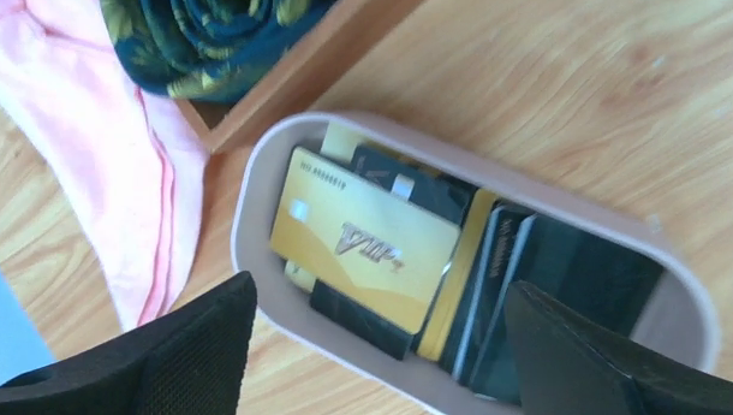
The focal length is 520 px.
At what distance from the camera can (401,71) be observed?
23.1 cm

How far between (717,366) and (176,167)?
26.1cm

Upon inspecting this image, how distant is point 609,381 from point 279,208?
18.9 centimetres

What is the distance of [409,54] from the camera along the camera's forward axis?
0.749 feet

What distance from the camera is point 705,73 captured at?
0.609 feet

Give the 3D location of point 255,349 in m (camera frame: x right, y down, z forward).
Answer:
(-0.064, 0.083, 0.302)

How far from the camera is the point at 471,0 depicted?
21.3cm

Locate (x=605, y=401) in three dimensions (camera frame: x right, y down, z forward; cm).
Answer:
(3.9, 3.1, 8.1)

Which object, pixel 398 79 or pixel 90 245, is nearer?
pixel 398 79

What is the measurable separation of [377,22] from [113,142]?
0.566 ft

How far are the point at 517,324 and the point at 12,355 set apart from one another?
1.307ft

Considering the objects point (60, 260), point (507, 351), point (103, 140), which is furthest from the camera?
point (60, 260)

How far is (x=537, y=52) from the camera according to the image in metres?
0.207

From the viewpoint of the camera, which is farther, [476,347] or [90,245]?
[90,245]

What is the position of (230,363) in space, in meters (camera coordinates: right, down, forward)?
(-0.033, 0.038, 0.125)

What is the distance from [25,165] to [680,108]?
373 mm

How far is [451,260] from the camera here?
214 millimetres

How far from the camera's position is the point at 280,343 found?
0.294 meters

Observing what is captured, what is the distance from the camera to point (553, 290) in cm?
20.0

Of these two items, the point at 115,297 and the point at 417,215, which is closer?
the point at 417,215

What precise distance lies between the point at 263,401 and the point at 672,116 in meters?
0.260

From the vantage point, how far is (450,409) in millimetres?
211

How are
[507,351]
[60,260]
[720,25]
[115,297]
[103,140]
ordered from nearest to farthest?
[720,25] → [507,351] → [103,140] → [115,297] → [60,260]
